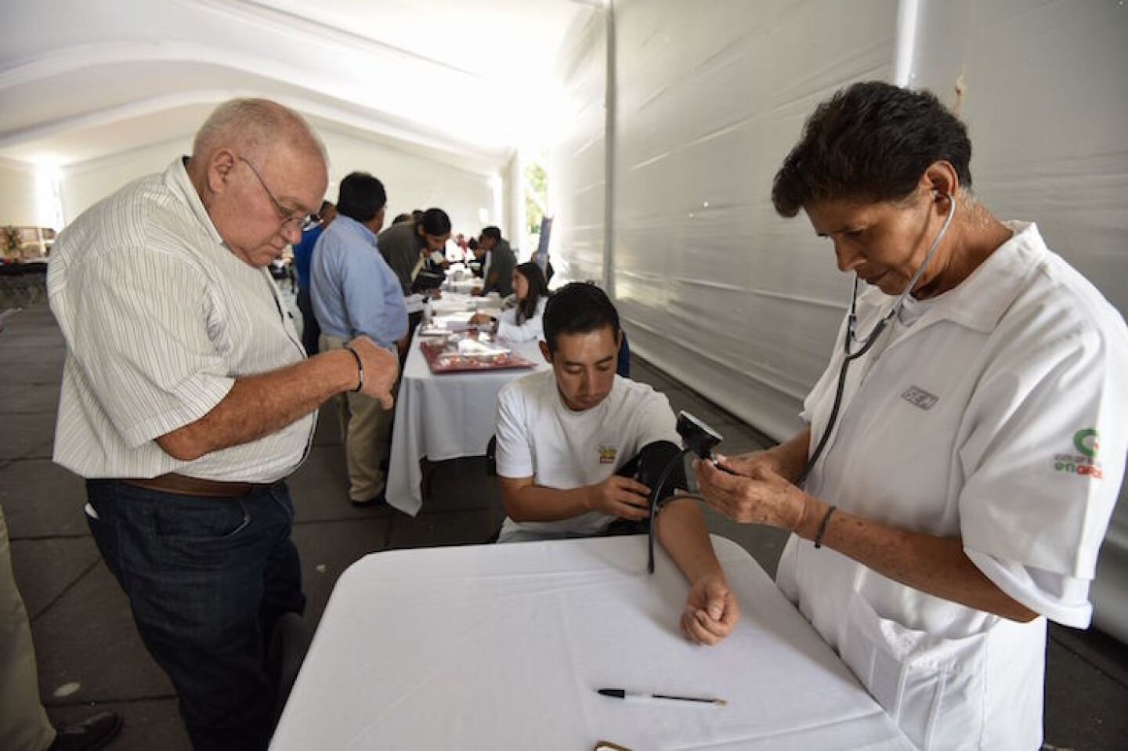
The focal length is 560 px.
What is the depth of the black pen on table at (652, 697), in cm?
73.9
